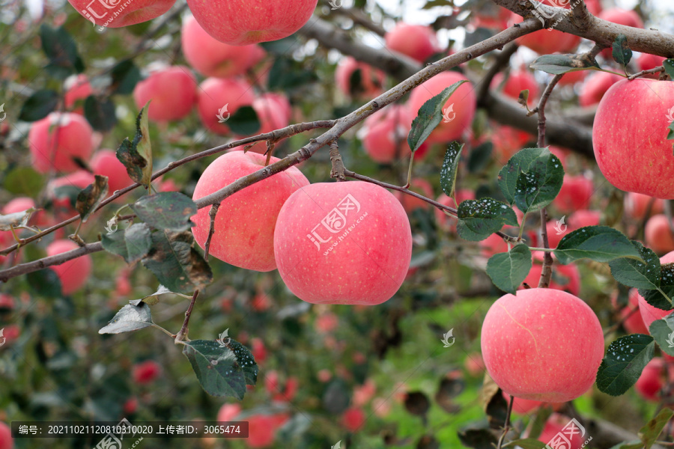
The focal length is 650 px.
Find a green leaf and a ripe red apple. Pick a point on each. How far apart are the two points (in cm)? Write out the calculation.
Green leaf: at (594, 245), depth ≈ 37.2 cm
Ripe red apple: at (343, 244), depth ≈ 42.2 cm
Offset across the image ≈ 14.3 cm
Depth offset = 42.2 − 37.2 = 5.0 cm
Straight-line distance = √(offset across the image² + depth offset²) = √(14.3² + 5.0²) = 15.1 cm
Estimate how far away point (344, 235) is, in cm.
41.9
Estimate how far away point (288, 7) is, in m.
0.427
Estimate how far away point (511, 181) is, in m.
0.408
